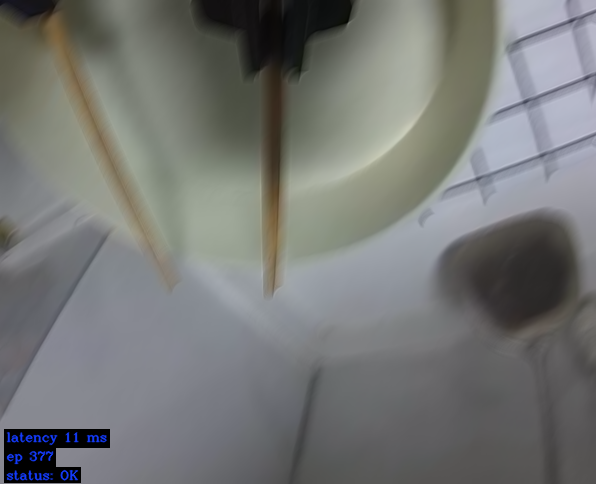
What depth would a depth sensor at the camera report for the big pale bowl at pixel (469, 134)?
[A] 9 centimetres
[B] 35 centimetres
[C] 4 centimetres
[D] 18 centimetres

[D] 18 centimetres

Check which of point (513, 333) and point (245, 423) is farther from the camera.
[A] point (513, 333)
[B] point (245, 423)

[B] point (245, 423)

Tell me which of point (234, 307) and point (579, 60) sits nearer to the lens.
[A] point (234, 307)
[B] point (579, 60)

[B] point (579, 60)

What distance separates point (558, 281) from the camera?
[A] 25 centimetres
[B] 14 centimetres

[A] 25 centimetres

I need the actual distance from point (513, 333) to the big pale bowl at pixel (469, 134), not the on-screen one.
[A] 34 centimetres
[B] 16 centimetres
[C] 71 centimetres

[B] 16 centimetres

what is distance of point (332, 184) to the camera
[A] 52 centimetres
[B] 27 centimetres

[B] 27 centimetres

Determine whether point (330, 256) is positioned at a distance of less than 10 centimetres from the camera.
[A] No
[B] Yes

[A] No

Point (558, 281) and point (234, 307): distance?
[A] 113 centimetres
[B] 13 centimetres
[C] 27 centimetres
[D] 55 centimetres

[C] 27 centimetres

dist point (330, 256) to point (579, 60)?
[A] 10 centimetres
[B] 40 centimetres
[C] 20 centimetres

[C] 20 centimetres

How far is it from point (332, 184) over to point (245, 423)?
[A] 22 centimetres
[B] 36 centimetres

[A] 22 centimetres

